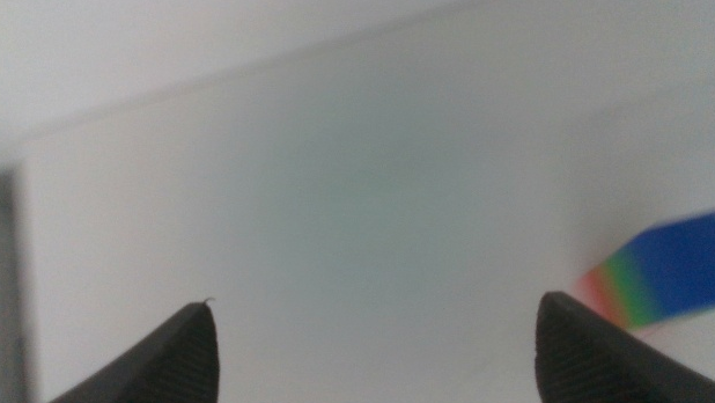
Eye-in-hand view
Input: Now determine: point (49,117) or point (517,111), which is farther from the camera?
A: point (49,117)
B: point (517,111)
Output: A
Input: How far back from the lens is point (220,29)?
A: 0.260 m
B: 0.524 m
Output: B
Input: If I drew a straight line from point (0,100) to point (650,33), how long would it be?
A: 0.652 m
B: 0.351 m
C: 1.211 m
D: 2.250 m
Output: A
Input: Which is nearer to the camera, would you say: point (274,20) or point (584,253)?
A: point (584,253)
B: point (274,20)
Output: A
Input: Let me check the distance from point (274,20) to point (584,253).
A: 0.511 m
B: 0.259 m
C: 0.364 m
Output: C
